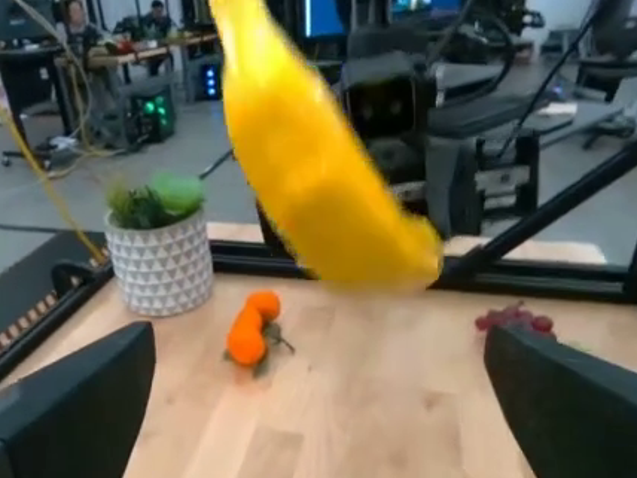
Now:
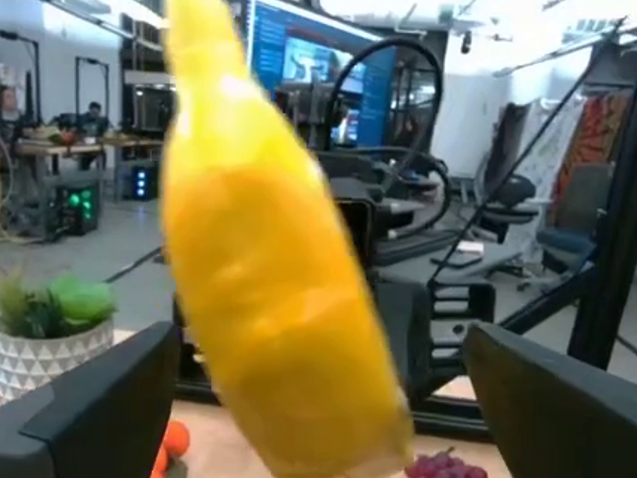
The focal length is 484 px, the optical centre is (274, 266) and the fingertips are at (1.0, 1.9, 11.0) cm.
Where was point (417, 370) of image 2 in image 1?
[465, 220]
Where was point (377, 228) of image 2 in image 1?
[424, 100]
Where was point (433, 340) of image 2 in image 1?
[484, 192]
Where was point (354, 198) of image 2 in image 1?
[399, 72]
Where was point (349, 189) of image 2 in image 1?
[396, 63]
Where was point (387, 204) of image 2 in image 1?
[432, 74]
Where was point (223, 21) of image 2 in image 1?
out of view
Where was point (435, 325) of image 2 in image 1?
[481, 178]
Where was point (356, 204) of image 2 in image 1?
[400, 79]
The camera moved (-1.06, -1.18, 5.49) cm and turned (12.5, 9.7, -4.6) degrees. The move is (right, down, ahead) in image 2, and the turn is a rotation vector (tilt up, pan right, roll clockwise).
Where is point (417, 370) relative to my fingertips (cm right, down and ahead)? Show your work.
Match in image 1: (465, 220)
Lens distortion: small
Without the rotation = (465, 220) rotated by (-12.5, -9.7, 4.6) degrees = (375, 337)
Disparity in x = 375 − 417 = -42 px
Pixels from centre = 375 − 274 = 101 px
Depth = (focal length × move right − pixels from centre × move ahead) ÷ disparity = (484 × (-1.06) − 101 × 5.49) ÷ (-42) = (-513.04 − 554.49) ÷ (-42) = -1067.53 ÷ (-42) = 25.4 cm
Right of the camera = (x − centre x) × depth ÷ focal length = (417 − 274) × 25.4 ÷ 484 = 7.5 cm
Down from the camera = (y − centre y) × depth ÷ focal length = (370 − 266) × 25.4 ÷ 484 = 5.5 cm
From the fingertips = (right, down, depth) − fingertips = (7.5, 5.5, 25.4) − (1.0, 1.9, 11.0) = (6.5, 3.6, 14.4) cm
Between the fingers? no
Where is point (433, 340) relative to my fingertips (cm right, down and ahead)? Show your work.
Match in image 1: (484, 192)
Lens distortion: small
Without the rotation = (484, 192) rotated by (-12.5, -9.7, 4.6) degrees = (392, 312)
Disparity in x = 392 − 433 = -41 px
Pixels from centre = 392 − 274 = 118 px
Depth = (focal length × move right − pixels from centre × move ahead) ÷ disparity = (484 × (-1.06) − 118 × 5.49) ÷ (-41) = (-513.04 − 647.82) ÷ (-41) = -1160.86 ÷ (-41) = 28.3 cm
Right of the camera = (x − centre x) × depth ÷ focal length = (433 − 274) × 28.3 ÷ 484 = 9.3 cm
Down from the camera = (y − centre y) × depth ÷ focal length = (340 − 266) × 28.3 ÷ 484 = 4.3 cm
From the fingertips = (right, down, depth) − fingertips = (9.3, 4.3, 28.3) − (1.0, 1.9, 11.0) = (8.3, 2.4, 17.3) cm
Between the fingers? no
